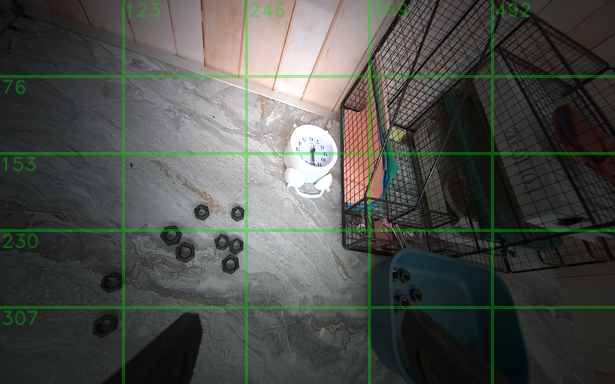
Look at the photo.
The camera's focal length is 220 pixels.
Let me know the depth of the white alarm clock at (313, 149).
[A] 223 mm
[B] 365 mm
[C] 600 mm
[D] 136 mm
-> [B] 365 mm
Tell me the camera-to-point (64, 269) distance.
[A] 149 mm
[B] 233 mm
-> [B] 233 mm
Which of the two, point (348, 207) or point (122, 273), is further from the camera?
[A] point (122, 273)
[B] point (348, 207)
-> [B] point (348, 207)
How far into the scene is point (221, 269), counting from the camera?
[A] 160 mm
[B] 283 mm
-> [B] 283 mm
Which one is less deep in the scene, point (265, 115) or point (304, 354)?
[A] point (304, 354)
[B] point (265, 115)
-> [A] point (304, 354)
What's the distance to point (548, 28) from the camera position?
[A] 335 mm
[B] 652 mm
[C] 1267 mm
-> [A] 335 mm
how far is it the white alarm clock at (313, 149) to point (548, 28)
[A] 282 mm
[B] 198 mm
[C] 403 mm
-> [C] 403 mm
